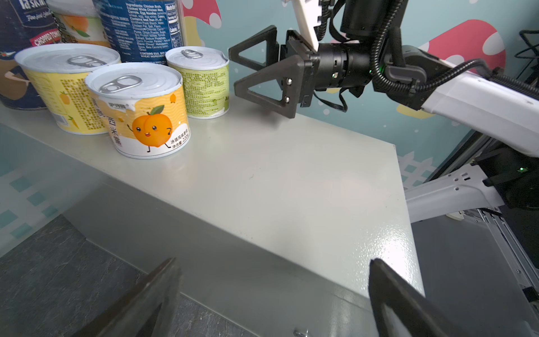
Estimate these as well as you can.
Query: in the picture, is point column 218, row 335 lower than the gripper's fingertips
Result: Yes
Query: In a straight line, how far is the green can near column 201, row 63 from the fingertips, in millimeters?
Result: About 224 millimeters
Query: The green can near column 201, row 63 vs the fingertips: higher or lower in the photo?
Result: Higher
